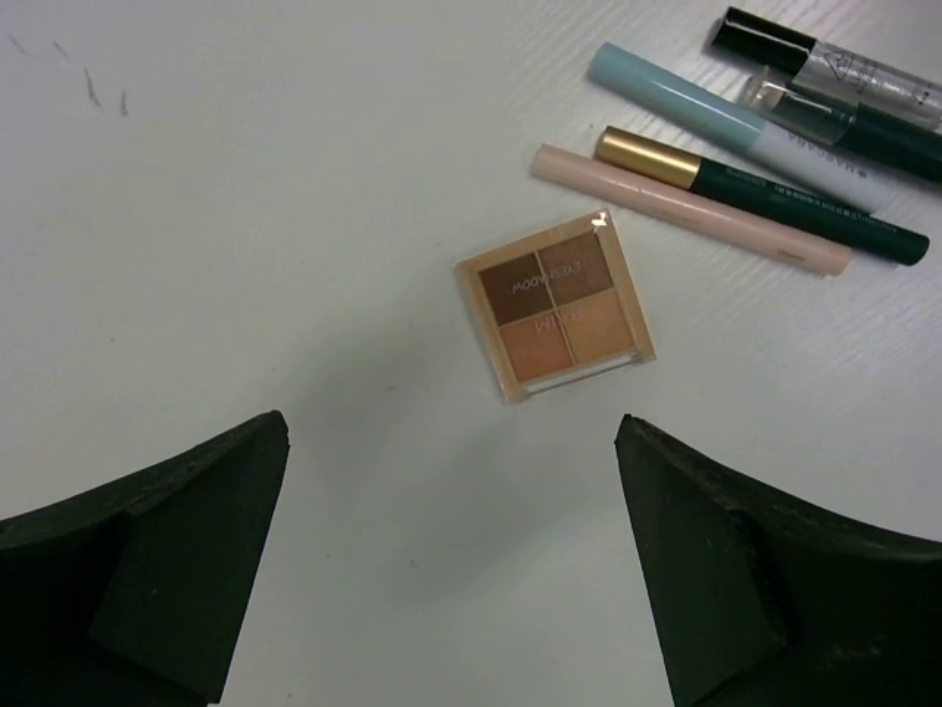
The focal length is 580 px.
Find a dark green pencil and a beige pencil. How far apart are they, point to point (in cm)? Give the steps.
Dark green pencil: pixel (795, 199), depth ~ 22.1 cm
Beige pencil: pixel (692, 211), depth ~ 23.0 cm
Gap in the image plane ~ 3.7 cm
Depth gap = 23.0 - 22.1 = 0.9 cm
Straight-line distance = sqrt(gap in the image plane**2 + depth gap**2) = sqrt(3.7**2 + 0.9**2) = 3.8 cm
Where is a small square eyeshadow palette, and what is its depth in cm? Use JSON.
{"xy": [558, 305], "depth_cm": 24.9}
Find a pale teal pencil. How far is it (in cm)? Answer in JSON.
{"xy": [692, 103], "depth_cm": 22.1}
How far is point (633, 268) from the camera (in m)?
0.245
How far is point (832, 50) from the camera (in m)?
0.209
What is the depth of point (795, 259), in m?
0.228
